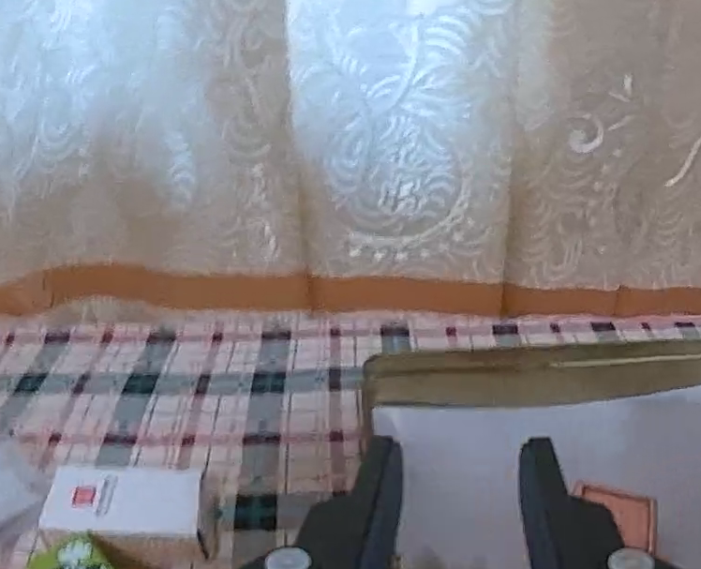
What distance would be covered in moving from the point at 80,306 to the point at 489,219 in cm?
32.5

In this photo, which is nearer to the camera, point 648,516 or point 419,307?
point 648,516

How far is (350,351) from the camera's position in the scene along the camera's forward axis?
1.287 feet

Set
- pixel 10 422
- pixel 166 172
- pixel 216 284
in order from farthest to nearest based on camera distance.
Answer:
pixel 216 284, pixel 166 172, pixel 10 422

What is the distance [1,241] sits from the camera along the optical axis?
0.387 metres

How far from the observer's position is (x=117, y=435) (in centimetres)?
30.5

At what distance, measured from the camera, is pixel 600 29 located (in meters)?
0.342

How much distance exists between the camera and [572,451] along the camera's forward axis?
0.938ft

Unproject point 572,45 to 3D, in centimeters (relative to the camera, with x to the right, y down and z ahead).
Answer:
(14.7, -16.9, 35.2)

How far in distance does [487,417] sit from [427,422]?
0.118 feet

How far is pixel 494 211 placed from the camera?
400 millimetres

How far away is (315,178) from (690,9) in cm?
29.6

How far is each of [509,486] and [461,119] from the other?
9.17 inches

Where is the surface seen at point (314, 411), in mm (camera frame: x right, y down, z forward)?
(-23, 75, 335)

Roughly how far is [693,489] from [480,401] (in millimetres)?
132

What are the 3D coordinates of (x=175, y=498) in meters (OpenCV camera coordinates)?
(-0.080, 0.091, 0.232)

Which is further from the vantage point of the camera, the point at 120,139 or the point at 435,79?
the point at 120,139

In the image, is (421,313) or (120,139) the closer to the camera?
(120,139)

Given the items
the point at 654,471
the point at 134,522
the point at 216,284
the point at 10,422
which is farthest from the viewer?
the point at 216,284

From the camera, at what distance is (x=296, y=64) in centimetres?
35.6

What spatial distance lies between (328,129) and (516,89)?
13.0cm

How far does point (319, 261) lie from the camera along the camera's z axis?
0.424 m

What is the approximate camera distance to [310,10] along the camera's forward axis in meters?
0.338
